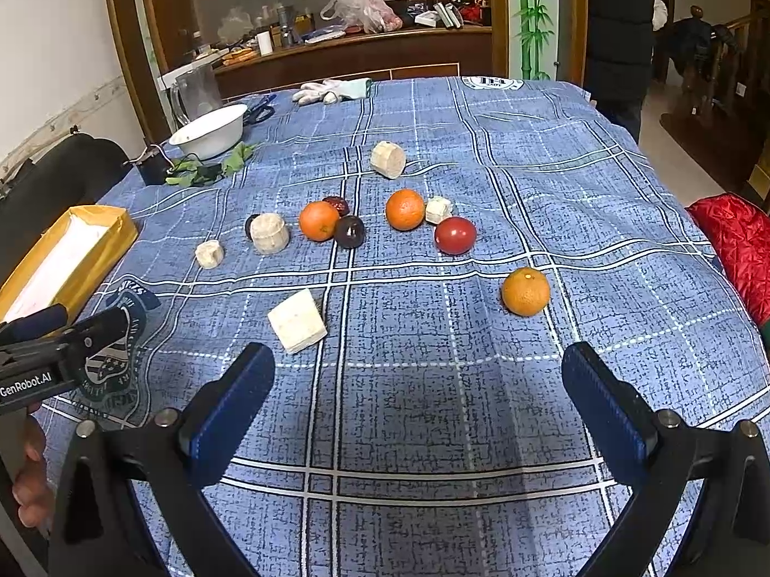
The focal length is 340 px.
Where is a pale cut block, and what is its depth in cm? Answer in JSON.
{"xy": [297, 322], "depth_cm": 19.9}
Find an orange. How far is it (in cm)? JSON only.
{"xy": [524, 289], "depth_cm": 20.6}
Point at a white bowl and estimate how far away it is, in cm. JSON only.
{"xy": [214, 133], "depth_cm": 43.8}
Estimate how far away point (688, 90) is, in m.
2.12
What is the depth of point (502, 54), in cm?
86.5
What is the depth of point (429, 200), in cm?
29.1
